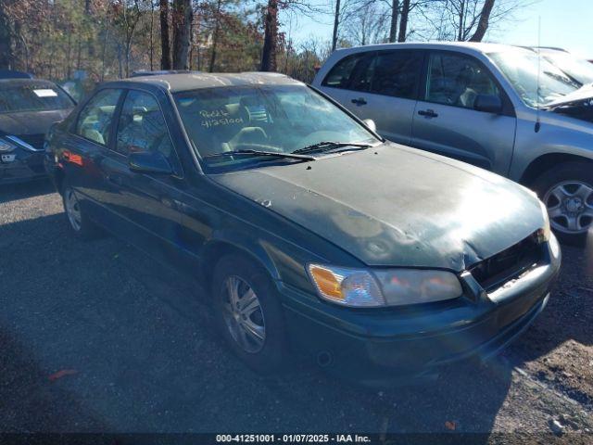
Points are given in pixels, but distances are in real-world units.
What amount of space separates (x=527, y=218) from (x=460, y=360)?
1044 millimetres

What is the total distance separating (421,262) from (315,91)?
8.16 feet

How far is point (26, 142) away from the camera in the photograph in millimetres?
6730

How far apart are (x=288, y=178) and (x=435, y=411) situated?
1.54 m

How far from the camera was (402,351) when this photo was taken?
7.35 feet

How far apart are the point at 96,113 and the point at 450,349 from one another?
3.67 meters

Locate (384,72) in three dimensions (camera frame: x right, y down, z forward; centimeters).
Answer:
(106, -179, 600)

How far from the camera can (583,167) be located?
14.6ft

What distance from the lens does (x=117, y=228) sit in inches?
163

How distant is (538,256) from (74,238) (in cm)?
423

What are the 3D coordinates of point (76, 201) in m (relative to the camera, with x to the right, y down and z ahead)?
(-2.13, -0.20, 4.86)

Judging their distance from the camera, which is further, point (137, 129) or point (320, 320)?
point (137, 129)

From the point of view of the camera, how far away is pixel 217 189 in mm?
2971

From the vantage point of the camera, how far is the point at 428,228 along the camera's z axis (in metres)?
2.55

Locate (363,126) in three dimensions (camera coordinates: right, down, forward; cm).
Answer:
(57, -81, 424)

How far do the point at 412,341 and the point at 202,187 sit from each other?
1.55 meters

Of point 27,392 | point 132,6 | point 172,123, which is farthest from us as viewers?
point 132,6

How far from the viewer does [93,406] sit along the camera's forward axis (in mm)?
2684

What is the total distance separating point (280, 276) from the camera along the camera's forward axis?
2529 mm

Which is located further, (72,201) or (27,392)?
(72,201)

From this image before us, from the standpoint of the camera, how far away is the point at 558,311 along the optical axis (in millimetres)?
3570

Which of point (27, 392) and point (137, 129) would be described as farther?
point (137, 129)

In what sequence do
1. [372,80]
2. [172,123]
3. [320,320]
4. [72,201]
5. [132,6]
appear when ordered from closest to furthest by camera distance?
[320,320]
[172,123]
[72,201]
[372,80]
[132,6]
